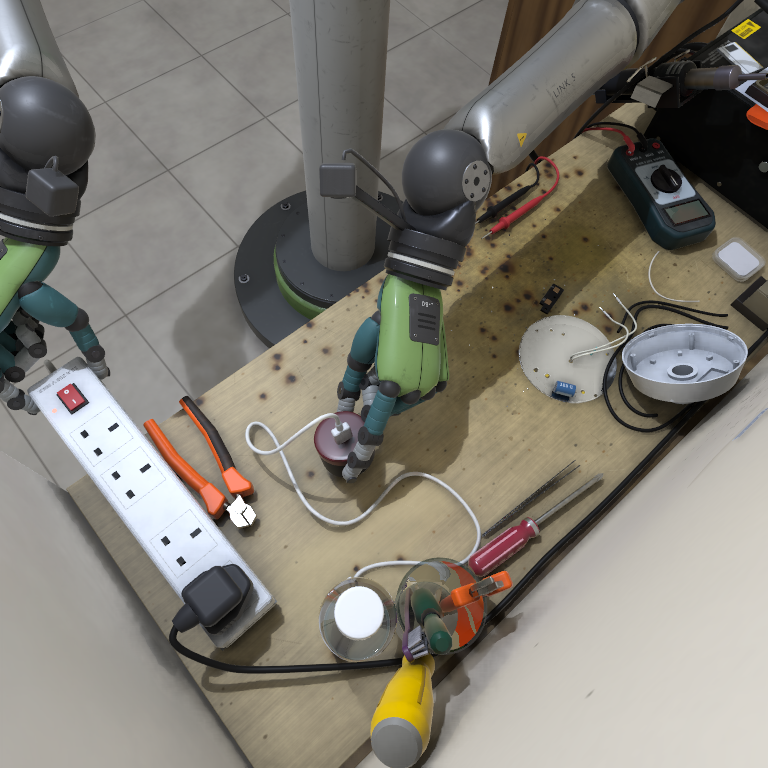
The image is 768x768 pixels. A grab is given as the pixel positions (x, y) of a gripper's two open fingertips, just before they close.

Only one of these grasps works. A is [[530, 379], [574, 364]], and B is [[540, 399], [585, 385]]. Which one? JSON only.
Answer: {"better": "B", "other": "misses"}

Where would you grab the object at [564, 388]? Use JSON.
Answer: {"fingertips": [[560, 406], [564, 377]]}

